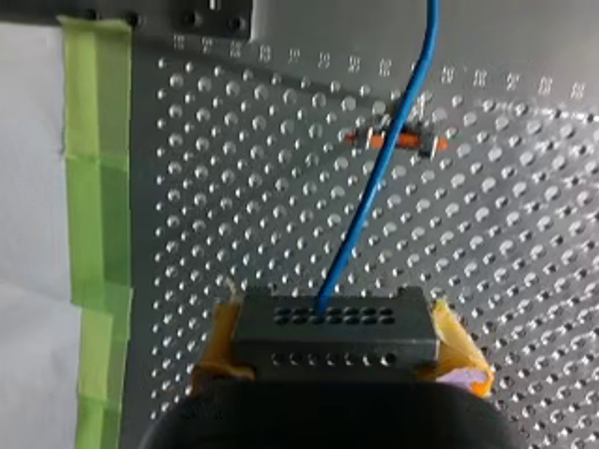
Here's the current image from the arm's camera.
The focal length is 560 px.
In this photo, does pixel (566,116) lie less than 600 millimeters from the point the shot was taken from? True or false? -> True.
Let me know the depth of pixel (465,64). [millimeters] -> 353 millimeters.
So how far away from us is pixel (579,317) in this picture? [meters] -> Approximately 0.381 meters.
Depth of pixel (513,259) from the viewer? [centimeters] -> Roughly 37.9 centimeters.
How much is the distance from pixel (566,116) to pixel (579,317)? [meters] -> That's roughly 0.138 meters.
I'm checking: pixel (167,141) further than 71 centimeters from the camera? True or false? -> False.
